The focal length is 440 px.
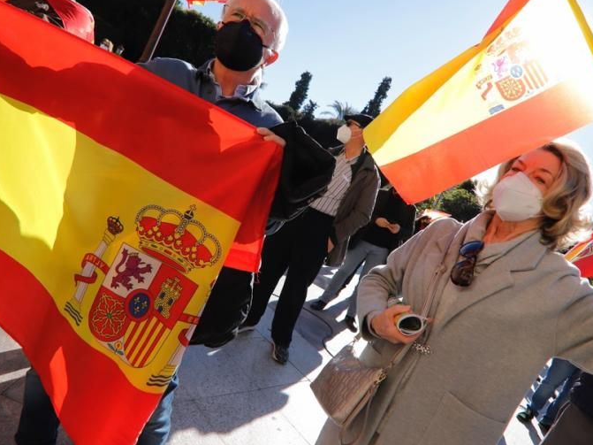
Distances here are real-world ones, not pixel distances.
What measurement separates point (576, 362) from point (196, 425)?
1948mm

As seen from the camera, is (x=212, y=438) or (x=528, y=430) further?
(x=528, y=430)

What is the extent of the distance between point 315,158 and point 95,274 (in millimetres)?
879

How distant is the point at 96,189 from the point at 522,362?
5.15 ft

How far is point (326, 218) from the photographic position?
12.5 ft

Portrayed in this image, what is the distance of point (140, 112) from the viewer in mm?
1617

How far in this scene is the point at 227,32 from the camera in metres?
1.82

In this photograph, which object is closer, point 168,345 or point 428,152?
point 168,345

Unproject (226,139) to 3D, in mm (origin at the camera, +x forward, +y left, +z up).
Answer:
(1599, 258, 308)

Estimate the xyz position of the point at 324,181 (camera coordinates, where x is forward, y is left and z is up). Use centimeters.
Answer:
(149, -10, 14)

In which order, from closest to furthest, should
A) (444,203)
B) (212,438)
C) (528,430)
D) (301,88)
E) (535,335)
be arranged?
(535,335) < (212,438) < (528,430) < (444,203) < (301,88)

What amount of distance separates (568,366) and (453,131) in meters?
3.99

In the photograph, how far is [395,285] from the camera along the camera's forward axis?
178 cm

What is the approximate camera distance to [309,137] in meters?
1.50

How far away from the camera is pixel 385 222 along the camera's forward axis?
5266 mm

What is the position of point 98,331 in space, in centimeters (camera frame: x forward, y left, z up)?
(153, 69, -37)

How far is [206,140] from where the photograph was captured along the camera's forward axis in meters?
1.60

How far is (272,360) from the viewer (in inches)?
143

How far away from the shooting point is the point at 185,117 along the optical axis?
1.61 meters

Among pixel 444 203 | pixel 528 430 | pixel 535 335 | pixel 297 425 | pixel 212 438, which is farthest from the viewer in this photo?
pixel 444 203

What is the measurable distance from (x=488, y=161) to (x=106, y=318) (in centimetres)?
162

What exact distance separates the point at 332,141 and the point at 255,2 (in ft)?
83.8
